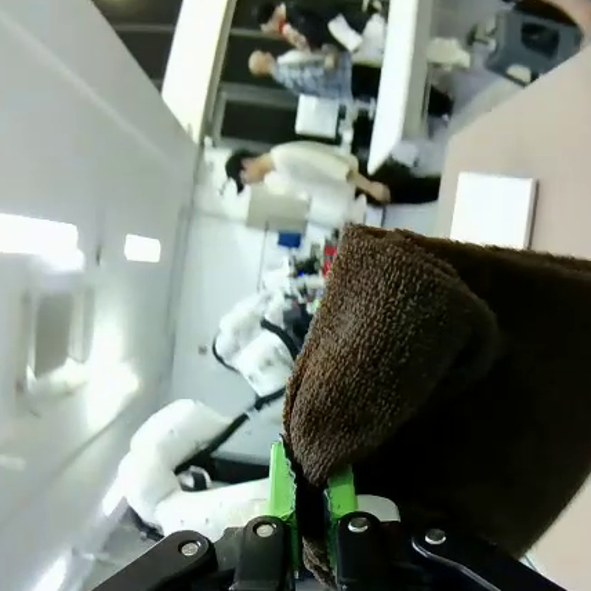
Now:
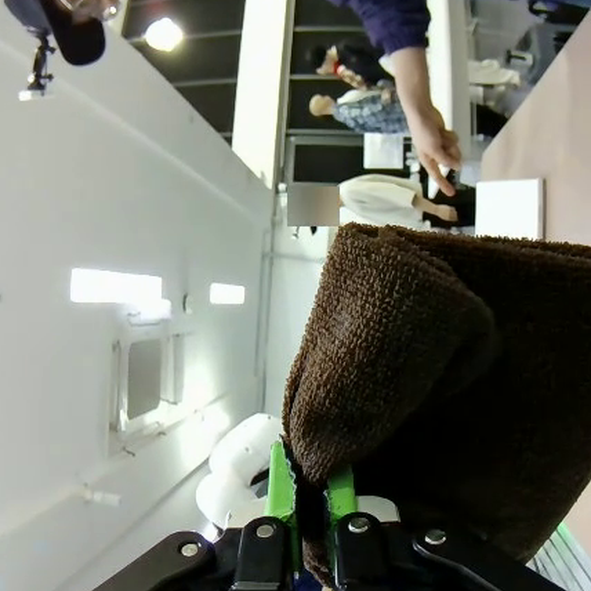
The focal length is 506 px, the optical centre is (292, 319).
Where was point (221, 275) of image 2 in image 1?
[138, 228]
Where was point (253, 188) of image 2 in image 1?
[179, 140]
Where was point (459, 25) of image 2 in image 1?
[426, 3]
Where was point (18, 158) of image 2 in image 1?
out of view
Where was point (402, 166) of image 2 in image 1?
[334, 134]
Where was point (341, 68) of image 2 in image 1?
[287, 27]
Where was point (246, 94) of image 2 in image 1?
[183, 43]
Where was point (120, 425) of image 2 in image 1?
[27, 385]
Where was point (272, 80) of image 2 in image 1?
[212, 32]
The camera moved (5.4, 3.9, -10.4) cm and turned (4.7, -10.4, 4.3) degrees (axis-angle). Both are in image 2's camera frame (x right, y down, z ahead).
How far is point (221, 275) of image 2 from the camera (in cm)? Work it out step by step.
Same point in image 1: (138, 228)
Lens distortion: too large to triangulate
Depth ≈ 466.5 cm
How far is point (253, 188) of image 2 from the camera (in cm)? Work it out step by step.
Same point in image 1: (179, 140)
Lens distortion: too large to triangulate
Depth ≈ 558.4 cm
